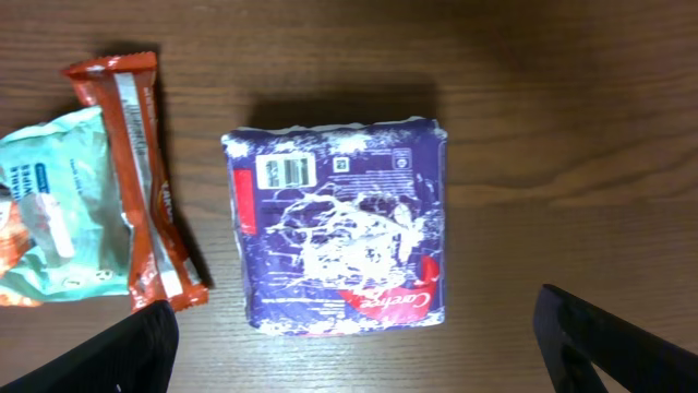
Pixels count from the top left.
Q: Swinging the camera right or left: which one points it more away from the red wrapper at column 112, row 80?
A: right
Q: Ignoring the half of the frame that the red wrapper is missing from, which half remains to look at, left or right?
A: left
